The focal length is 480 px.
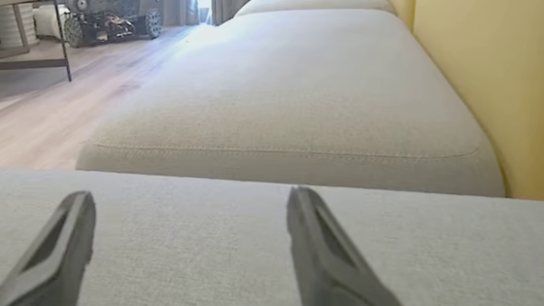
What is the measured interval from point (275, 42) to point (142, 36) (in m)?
2.557

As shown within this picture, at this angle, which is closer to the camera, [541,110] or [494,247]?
[494,247]

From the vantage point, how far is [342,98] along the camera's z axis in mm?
690

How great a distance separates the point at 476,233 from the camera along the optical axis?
353 mm

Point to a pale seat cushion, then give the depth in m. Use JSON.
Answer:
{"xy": [300, 108], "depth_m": 0.666}

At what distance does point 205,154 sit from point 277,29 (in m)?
0.662

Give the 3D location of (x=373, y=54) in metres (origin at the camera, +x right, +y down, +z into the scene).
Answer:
(0.183, -0.181, 0.937)

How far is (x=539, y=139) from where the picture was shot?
1.872ft

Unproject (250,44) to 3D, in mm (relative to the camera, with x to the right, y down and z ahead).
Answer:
(-49, -232, 1036)

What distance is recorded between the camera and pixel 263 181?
1.986 feet

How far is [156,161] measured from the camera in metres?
0.618

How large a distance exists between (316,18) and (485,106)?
685mm

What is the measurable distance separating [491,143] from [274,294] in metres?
0.478

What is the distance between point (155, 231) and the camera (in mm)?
343

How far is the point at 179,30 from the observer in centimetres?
363.5

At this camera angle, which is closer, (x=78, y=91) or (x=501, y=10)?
(x=501, y=10)

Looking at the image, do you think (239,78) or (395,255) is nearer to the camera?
(395,255)

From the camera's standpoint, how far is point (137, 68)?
252.0 cm
